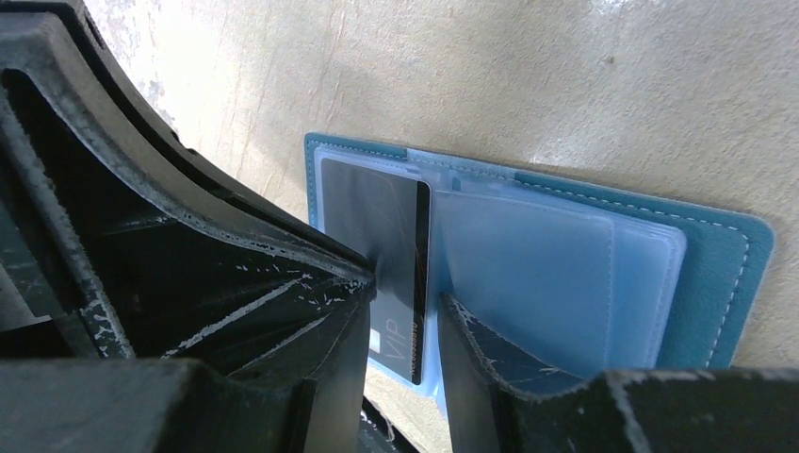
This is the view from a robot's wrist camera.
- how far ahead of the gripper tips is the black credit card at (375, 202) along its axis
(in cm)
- 3.1 cm
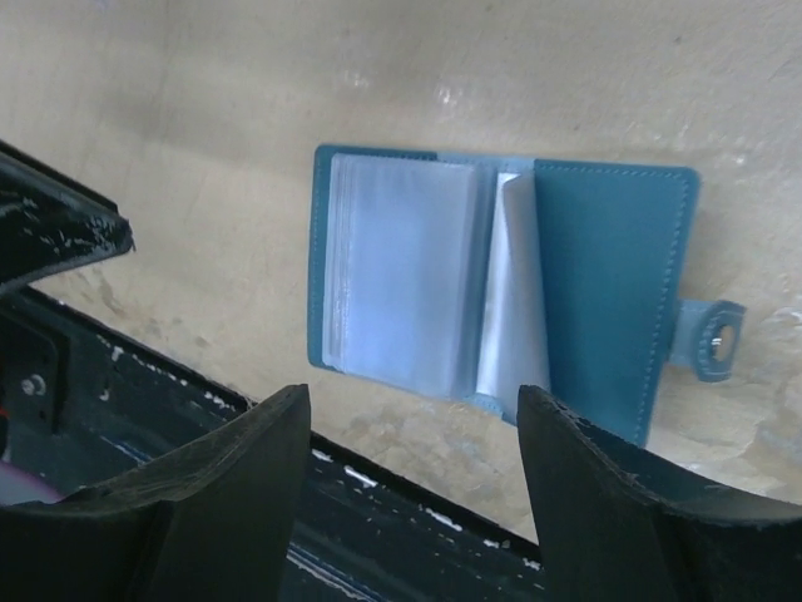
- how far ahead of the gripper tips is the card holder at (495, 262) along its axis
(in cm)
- 7.3 cm
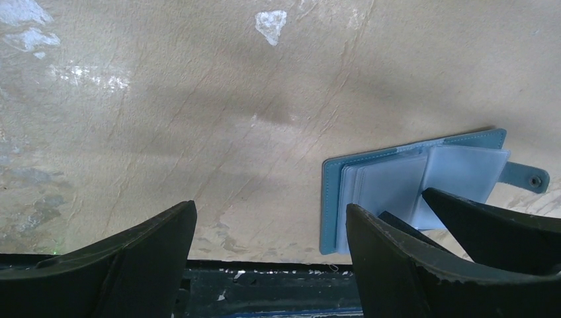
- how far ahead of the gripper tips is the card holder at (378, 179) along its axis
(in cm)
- 5.2 cm
